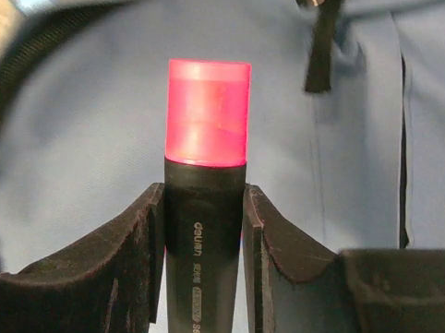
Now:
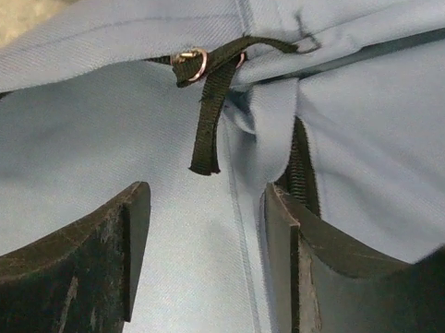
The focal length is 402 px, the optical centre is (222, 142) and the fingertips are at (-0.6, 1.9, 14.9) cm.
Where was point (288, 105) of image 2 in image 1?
[390, 34]
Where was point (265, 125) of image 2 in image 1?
[365, 52]
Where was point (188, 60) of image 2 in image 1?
out of view
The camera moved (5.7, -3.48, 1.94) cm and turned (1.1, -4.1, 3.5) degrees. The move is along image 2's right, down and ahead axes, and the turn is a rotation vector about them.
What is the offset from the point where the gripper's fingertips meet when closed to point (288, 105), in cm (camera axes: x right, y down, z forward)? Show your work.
In image 1: (390, 34)
Lens distortion: small
With the camera's turn undone = (390, 34) rotated by (-1.1, 4.1, -3.5) degrees = (417, 28)
Disparity in x = 417 - 288 = 129 px
Pixels from centre = 417 - 222 = 195 px
Depth = (focal length * move right - pixels from centre * move ahead) / disparity = (402 * 5.7 - 195 * 1.94) / 129 = (2291.4 - 378.3) / 129 = 1913.1 / 129 = 14.8 cm
Right of the camera = (x - centre x) * depth / focal length = (288 - 222) * 14.8 / 402 = 2.4 cm
Down from the camera = (y - centre y) * depth / focal length = (105 - 142) * 14.8 / 402 = -1.4 cm
From the fingertips = (right, down, depth) - fingertips = (2.4, -1.4, 14.8) - (-0.6, 1.9, 14.9) = (3.0, -3.3, -0.1) cm
Would the fingertips close on that exact spot? no
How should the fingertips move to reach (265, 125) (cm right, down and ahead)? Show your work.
In image 1: (365, 52)
Lens distortion: small
With the camera's turn undone = (365, 52) rotated by (-1.1, 4.1, -3.5) degrees = (392, 48)
Disparity in x = 392 - 265 = 127 px
Pixels from centre = 392 - 222 = 170 px
Depth = (focal length * move right - pixels from centre * move ahead) / disparity = (402 * 5.7 - 170 * 1.94) / 127 = (2291.4 - 329.8) / 127 = 1961.6 / 127 = 15.4 cm
Right of the camera = (x - centre x) * depth / focal length = (265 - 222) * 15.4 / 402 = 1.6 cm
Down from the camera = (y - centre y) * depth / focal length = (125 - 142) * 15.4 / 402 = -0.7 cm
From the fingertips = (right, down, depth) - fingertips = (1.6, -0.7, 15.4) - (-0.6, 1.9, 14.9) = (2.2, -2.6, 0.5) cm
Would the fingertips close on that exact spot? no
